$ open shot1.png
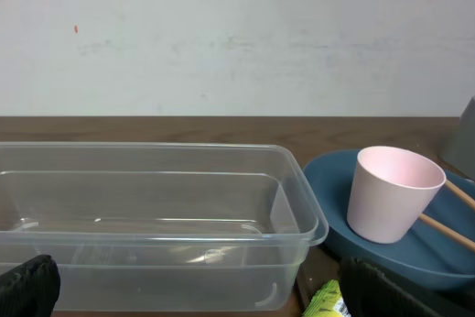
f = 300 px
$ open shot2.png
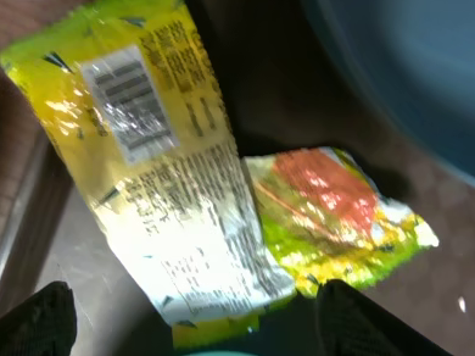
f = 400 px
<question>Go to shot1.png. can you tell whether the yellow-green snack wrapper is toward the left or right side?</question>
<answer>Right.</answer>
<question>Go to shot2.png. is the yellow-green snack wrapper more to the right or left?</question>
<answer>Left.</answer>
